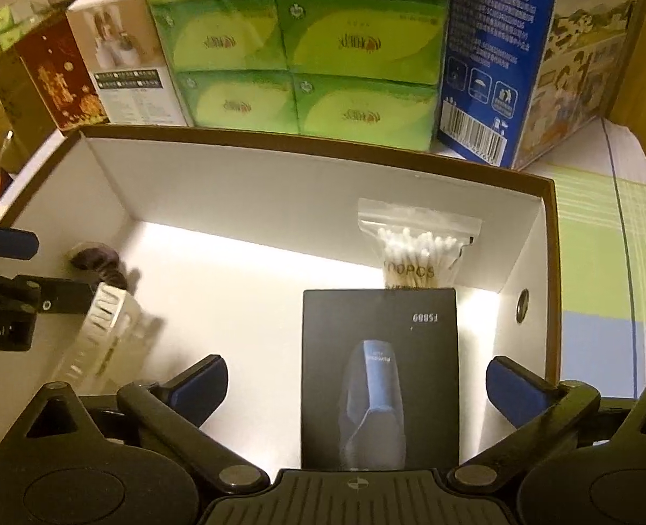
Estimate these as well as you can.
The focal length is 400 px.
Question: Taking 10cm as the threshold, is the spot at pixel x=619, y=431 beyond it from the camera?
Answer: No

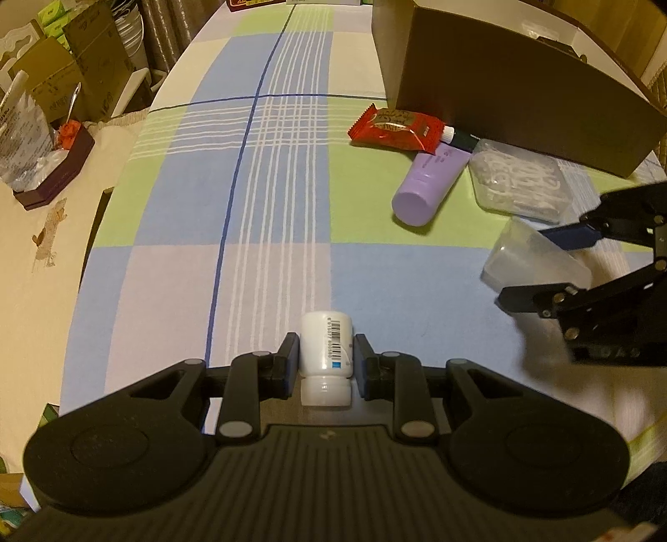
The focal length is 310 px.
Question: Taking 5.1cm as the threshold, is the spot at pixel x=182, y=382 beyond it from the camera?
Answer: Yes

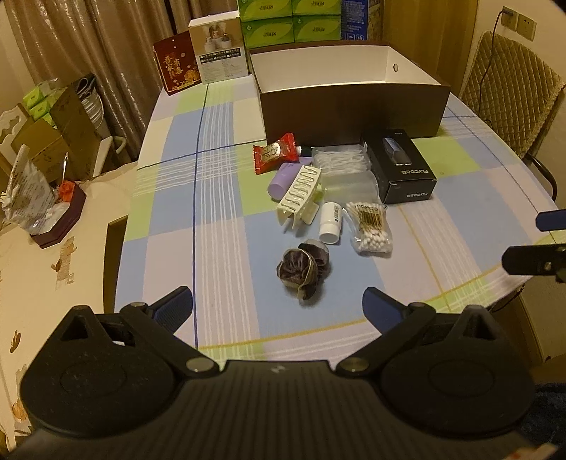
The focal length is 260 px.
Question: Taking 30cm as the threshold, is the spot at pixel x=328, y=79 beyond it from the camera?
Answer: Yes

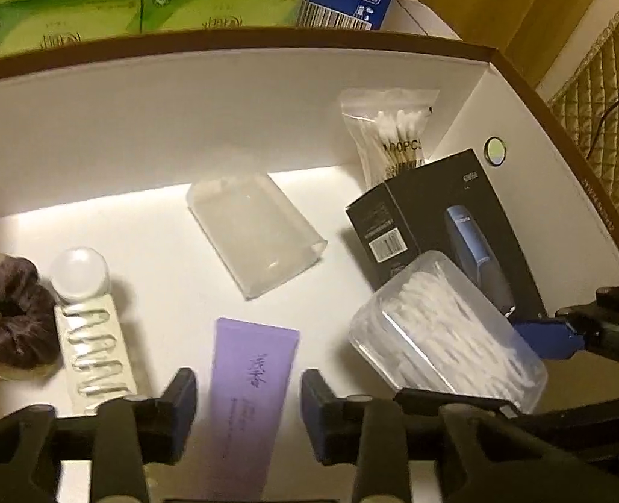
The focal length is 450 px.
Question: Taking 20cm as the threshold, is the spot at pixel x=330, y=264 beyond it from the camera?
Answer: Yes

